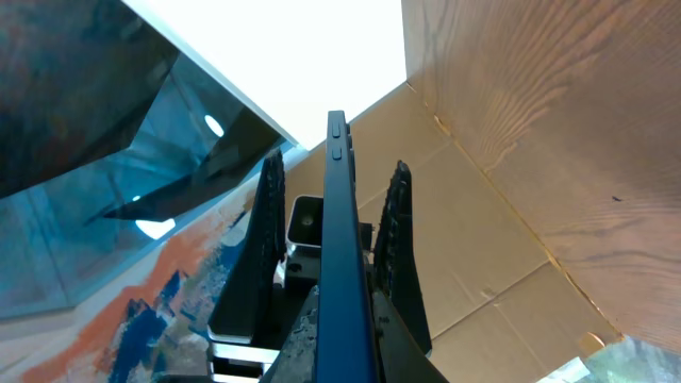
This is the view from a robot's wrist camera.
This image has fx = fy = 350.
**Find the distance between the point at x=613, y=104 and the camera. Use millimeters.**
359

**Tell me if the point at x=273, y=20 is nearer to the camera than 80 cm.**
yes

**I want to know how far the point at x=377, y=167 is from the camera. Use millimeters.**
971

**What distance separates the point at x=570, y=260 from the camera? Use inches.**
29.2

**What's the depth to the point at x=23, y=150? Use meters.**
0.877

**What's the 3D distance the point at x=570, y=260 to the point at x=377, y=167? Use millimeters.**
504

